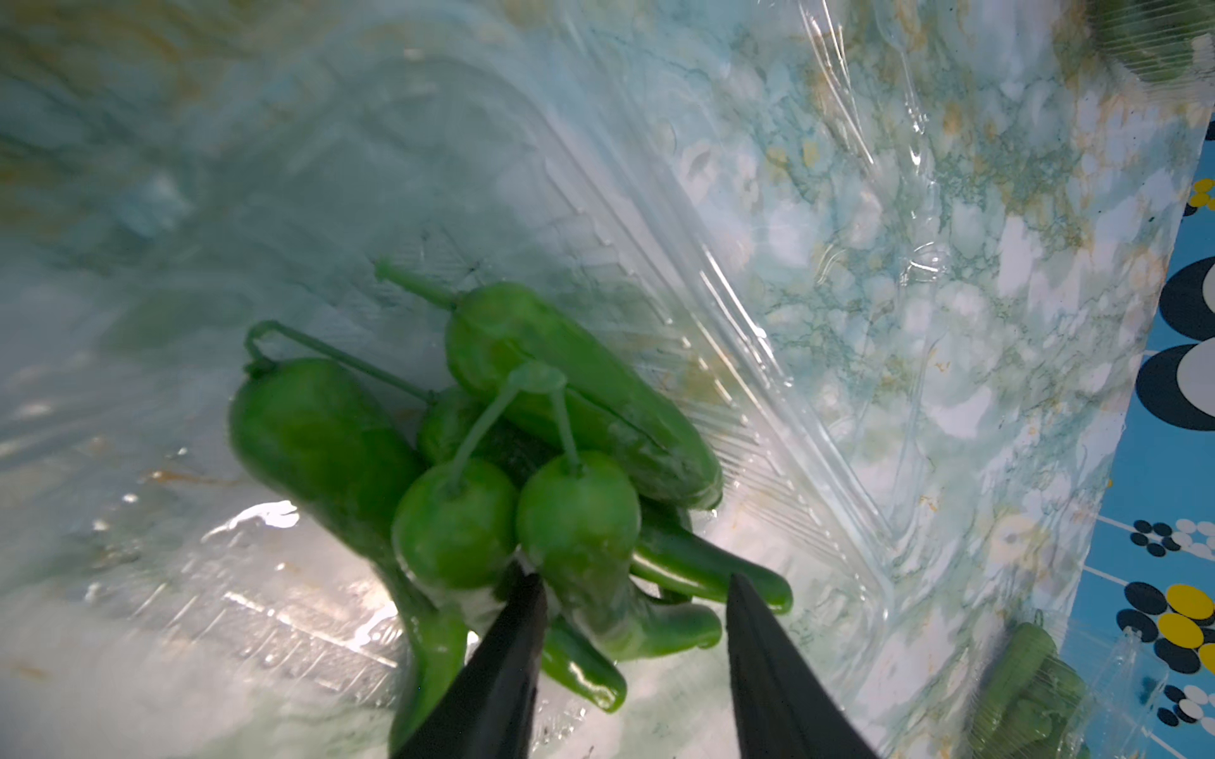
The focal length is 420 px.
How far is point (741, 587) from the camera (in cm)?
8.8
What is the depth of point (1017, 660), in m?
0.331
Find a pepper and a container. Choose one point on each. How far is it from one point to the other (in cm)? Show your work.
Pepper: at (508, 327), depth ≈ 8.2 cm
Container: at (428, 135), depth ≈ 9.6 cm
Gap across the image ≈ 4.7 cm
Depth gap = 9.6 - 8.2 = 1.4 cm
Straight-line distance = √(gap across the image² + depth gap²) = √(4.7² + 1.4²) = 4.9 cm
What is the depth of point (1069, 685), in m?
0.308
